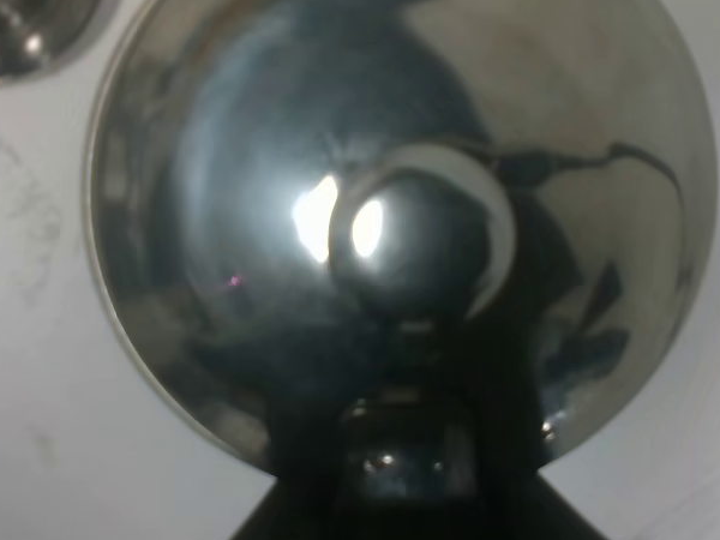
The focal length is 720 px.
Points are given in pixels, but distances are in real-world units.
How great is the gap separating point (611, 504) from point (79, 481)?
0.24 m

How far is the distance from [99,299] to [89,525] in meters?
0.09

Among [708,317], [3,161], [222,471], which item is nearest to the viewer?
[3,161]

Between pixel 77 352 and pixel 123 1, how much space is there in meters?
0.13

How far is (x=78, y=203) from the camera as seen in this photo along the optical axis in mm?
268

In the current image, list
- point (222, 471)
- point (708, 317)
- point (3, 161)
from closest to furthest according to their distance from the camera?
point (3, 161), point (222, 471), point (708, 317)

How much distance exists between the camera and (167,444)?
0.956ft

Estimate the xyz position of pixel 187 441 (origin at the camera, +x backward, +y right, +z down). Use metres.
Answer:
(-0.294, -0.069, 0.069)

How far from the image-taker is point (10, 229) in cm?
26.4

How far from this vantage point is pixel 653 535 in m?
0.36

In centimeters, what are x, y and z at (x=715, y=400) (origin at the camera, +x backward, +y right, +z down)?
(-35.9, 17.5, 6.4)

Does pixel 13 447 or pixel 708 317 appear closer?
pixel 13 447

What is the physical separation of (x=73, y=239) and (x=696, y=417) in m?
0.30

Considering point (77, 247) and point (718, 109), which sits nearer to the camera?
point (77, 247)

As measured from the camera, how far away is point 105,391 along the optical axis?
11.10 inches

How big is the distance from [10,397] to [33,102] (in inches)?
4.27

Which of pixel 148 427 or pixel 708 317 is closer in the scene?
pixel 148 427

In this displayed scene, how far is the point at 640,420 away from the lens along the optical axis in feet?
1.15

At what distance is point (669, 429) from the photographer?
354 mm

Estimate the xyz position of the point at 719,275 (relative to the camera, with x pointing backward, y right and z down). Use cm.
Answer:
(-34.7, 17.1, 0.3)

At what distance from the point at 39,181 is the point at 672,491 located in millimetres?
320

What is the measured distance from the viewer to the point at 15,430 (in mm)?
275

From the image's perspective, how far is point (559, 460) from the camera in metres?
0.34
